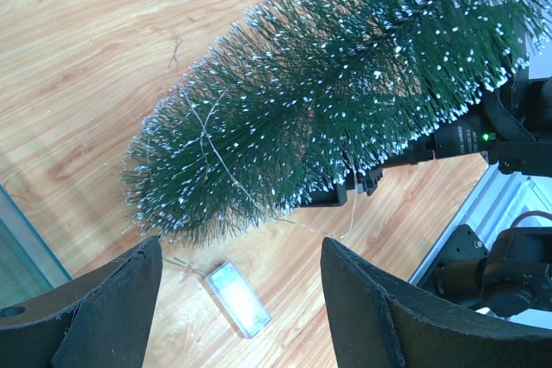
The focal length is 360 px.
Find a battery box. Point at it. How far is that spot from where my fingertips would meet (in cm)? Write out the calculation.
Where the fingertips would meet: at (240, 244), depth ≈ 14.9 cm
Battery box: at (237, 298), depth ≈ 36.8 cm
Ahead = object depth − fingertip depth = 36.8 − 14.9 = 21.9 cm
Right of the fingertips ≈ -0.5 cm
Down from the fingertips ≈ 8.2 cm
Total distance = √(ahead² + right² + down²) = √(21.9² + (-0.5)² + 8.2²) = 23.4 cm
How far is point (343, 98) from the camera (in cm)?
16.7
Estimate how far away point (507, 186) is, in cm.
60.6
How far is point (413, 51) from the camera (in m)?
0.150
